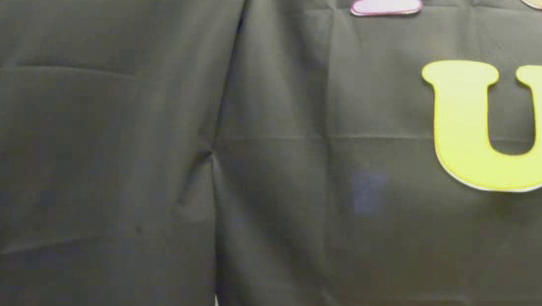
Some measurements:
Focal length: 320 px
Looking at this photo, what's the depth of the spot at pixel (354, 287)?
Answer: 64.2 centimetres
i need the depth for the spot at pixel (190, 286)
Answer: 72.5 centimetres
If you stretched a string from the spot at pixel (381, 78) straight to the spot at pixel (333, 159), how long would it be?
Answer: 24.7 centimetres
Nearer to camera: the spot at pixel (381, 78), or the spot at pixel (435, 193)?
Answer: the spot at pixel (435, 193)
